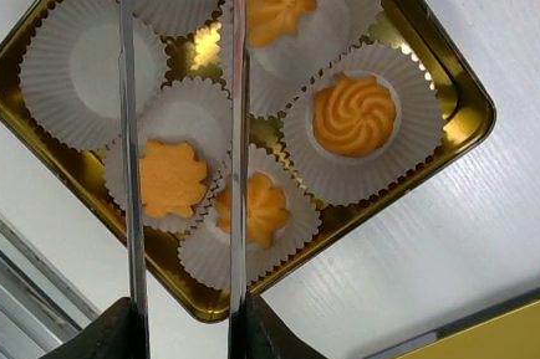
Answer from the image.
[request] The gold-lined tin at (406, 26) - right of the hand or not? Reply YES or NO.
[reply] YES.
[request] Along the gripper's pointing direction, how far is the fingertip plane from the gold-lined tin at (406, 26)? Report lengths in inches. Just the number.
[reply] 4.8
